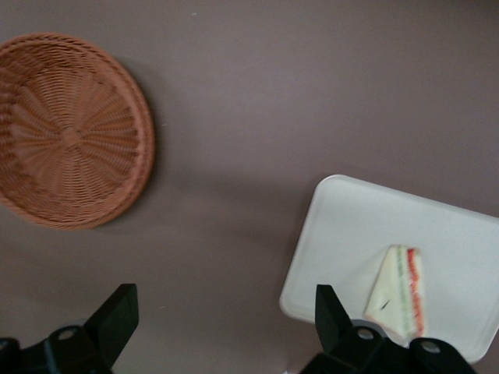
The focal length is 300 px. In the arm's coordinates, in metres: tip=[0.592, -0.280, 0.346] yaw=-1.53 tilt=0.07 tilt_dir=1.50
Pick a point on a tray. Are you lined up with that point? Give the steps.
Tray: pixel (351, 226)
Going straight down, the gripper lands at: (257, 189)
Gap right in the image: about 0.157 m
Gap up in the image: about -0.063 m
Image right, in the arm's axes = (cos(yaw), sin(yaw)) = (cos(-1.53), sin(-1.53)) = (0.041, -0.999)
Image up, in the arm's axes = (-sin(yaw), cos(yaw)) = (0.999, 0.041)
Move = gap right * image right + gap up * image up = 0.157 * (0.041, -0.999) + (-0.063) * (0.999, 0.041) = (-0.057, -0.159) m
New position = tip + move = (0.592, -0.280) + (-0.057, -0.159) = (0.535, -0.439) m
Distance to move = sqrt((-0.057)^2 + (-0.159)^2) = 0.169 m
Lined up (within 0.02 m)? 0.169 >= 0.02, so no
